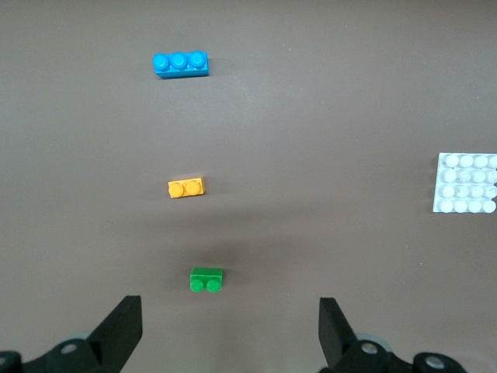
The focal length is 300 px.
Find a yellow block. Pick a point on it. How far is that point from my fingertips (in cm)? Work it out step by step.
Where the fingertips would meet: pixel (232, 303), depth ≈ 16.4 cm
Yellow block: pixel (190, 186), depth ≈ 56.1 cm
Ahead = object depth − fingertip depth = 56.1 − 16.4 = 39.7 cm
Right of the fingertips ≈ -10.2 cm
Down from the fingertips ≈ -6.8 cm
Total distance = √(ahead² + right² + down²) = √(39.7² + (-10.2)² + (-6.8)²) = 41.5 cm
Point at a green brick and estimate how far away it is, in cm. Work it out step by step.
Pixel: (207, 279)
Opposite edges: (190, 279), (221, 279)
Size in pixels = 221 − 190 = 31 px
True size ≈ 6.1 cm
Distance = focal length × true size ÷ size in pixels = 300 × 6.1 ÷ 31 = 59.0 cm
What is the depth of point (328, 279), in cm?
65.5
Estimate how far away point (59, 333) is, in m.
0.639
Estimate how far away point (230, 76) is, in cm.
57.9
